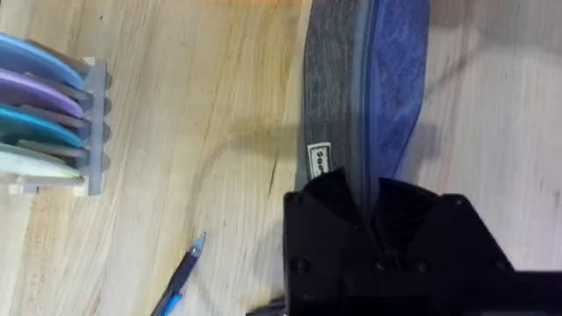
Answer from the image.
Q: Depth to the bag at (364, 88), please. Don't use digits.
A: seventeen centimetres
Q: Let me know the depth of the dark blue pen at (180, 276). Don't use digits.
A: twenty-seven centimetres
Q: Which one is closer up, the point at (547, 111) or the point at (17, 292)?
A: the point at (547, 111)
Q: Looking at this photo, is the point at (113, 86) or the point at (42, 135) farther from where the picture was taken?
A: the point at (113, 86)
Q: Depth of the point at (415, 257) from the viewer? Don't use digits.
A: twelve centimetres
